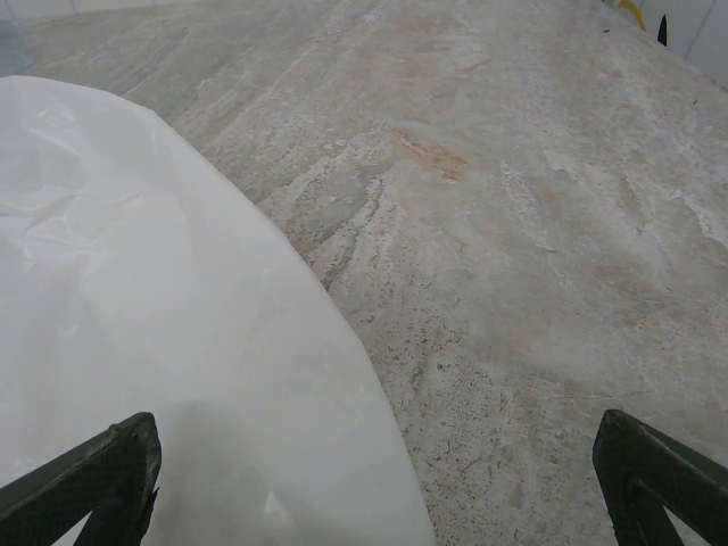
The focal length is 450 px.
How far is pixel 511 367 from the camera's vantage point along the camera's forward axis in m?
0.144

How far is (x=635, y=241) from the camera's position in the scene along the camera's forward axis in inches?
7.04

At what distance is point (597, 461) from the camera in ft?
0.303

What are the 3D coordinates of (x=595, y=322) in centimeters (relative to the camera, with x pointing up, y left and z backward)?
(-1.7, -7.9, -15.4)

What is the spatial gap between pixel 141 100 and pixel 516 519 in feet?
1.013

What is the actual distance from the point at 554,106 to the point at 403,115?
0.087 metres

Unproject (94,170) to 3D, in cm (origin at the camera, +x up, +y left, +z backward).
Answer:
(3.2, 8.5, -13.7)

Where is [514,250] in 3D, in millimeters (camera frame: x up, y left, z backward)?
(9, -59, -179)

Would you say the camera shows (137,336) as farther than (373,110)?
No

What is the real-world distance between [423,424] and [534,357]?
0.044 meters

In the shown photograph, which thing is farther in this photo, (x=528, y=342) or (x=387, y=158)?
(x=387, y=158)

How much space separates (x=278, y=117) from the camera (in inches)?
10.29

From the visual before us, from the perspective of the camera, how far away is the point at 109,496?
0.078 m

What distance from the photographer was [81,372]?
133mm

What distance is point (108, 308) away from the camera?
0.136m

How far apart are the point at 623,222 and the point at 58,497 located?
20.3 centimetres

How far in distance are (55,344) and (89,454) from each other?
0.262 feet

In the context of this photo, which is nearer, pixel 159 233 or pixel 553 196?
pixel 159 233

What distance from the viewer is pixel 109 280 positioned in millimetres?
138

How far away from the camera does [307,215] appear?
7.88 inches

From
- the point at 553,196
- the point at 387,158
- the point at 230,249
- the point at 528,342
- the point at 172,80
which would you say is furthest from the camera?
the point at 172,80

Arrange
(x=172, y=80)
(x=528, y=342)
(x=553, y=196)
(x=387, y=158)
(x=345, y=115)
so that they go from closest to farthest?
(x=528, y=342)
(x=553, y=196)
(x=387, y=158)
(x=345, y=115)
(x=172, y=80)

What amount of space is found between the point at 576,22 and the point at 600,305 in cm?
28.2
